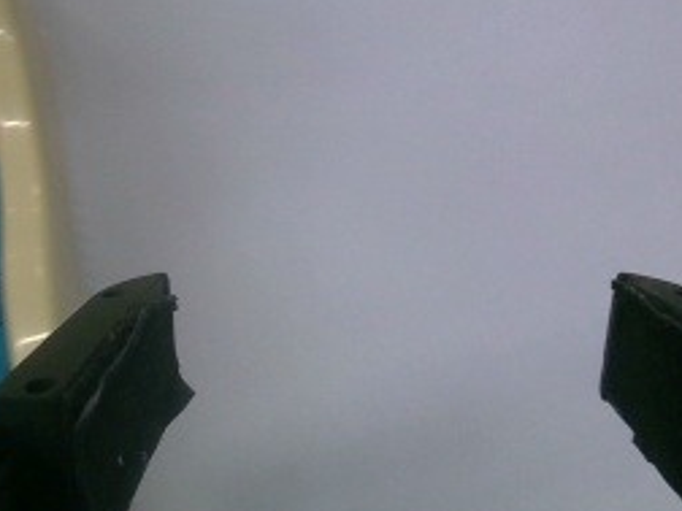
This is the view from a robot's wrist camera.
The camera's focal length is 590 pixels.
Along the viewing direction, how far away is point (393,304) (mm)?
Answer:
about 309 mm
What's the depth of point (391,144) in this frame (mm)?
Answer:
about 324 mm
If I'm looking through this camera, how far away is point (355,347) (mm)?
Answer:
about 300 mm
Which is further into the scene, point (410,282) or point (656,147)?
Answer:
point (656,147)
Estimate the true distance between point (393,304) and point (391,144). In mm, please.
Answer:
about 88 mm
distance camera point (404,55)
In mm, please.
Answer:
about 335 mm
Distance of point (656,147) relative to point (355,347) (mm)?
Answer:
about 230 mm
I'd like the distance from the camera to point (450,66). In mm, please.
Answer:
about 341 mm
